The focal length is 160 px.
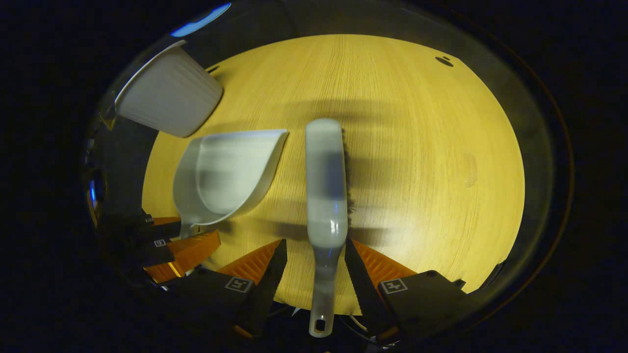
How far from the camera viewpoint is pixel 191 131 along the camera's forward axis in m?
0.23

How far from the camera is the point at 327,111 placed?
0.577 feet

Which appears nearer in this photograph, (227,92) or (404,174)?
(404,174)

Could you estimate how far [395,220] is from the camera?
0.482ft

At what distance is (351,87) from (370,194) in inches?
6.34

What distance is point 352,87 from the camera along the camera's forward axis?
0.568 ft

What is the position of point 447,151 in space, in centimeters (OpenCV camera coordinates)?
(16.7, -4.1, 14.1)

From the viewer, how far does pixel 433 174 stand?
5.64 inches

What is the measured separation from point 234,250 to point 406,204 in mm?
230

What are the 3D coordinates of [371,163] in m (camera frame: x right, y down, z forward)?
(0.061, -0.021, 0.160)

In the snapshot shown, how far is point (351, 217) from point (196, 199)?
0.769 feet

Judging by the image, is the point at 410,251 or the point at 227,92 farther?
the point at 227,92

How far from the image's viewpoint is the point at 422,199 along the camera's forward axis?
0.14 m

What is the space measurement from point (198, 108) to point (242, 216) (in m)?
0.24

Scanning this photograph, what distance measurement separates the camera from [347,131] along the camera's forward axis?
0.17 metres

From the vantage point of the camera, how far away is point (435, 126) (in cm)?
14.7

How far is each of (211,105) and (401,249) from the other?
39.9 cm

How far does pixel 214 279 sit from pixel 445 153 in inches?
10.10

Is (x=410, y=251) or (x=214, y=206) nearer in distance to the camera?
(x=410, y=251)

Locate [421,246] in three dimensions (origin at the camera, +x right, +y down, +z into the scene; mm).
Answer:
(123, 86, 135)

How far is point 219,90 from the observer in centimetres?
22.5
